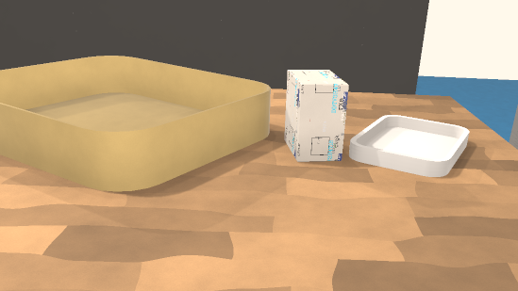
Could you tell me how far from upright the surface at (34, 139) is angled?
0°

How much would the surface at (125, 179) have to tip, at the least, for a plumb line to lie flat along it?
0°

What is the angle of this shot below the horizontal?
19°

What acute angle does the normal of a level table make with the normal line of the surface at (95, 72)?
90°

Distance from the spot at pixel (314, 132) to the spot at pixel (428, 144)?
0.15 m

